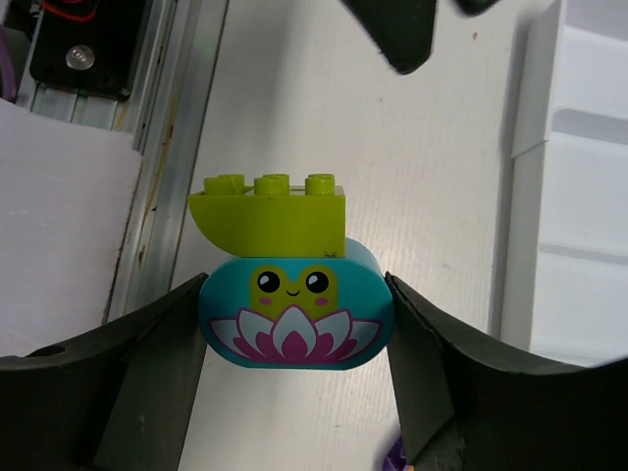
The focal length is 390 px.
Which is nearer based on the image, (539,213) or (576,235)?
(539,213)

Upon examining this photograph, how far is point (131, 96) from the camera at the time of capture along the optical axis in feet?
0.955

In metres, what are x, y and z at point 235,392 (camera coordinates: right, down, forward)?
(-0.057, 0.108, 0.273)

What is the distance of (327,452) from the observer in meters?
0.274

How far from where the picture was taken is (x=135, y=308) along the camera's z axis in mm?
280

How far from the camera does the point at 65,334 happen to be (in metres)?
0.263

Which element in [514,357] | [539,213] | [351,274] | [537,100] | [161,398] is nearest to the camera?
[514,357]

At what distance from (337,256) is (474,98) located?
0.268 m

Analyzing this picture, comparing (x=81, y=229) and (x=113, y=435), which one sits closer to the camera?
(x=113, y=435)

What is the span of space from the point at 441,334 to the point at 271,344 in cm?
5.7

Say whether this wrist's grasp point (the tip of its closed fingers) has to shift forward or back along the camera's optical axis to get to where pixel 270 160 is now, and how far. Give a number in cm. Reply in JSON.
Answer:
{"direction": "forward", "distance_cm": 14.6}

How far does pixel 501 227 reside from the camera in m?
0.307

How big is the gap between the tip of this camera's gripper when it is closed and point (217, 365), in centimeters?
15.7

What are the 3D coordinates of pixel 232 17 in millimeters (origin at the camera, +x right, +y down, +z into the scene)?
(-66, -181, 307)

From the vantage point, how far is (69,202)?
0.899ft

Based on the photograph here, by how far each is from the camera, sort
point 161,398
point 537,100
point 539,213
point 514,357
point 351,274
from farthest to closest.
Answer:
point 537,100, point 539,213, point 351,274, point 161,398, point 514,357

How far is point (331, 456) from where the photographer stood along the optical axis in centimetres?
27.4

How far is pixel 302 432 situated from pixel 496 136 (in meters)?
0.277

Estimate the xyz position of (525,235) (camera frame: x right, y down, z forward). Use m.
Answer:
(0.156, -0.005, 0.283)

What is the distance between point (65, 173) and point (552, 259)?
378 mm

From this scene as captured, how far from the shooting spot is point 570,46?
0.330 metres

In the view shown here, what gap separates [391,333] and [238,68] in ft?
0.849

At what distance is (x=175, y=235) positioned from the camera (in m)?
0.284

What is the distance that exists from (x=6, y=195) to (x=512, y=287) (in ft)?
1.234

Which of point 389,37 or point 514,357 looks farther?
point 389,37

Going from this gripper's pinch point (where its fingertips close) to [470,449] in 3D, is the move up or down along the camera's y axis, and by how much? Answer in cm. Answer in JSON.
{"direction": "down", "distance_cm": 2.2}

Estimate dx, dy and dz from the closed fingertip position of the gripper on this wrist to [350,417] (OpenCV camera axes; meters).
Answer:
(0.033, 0.112, 0.129)
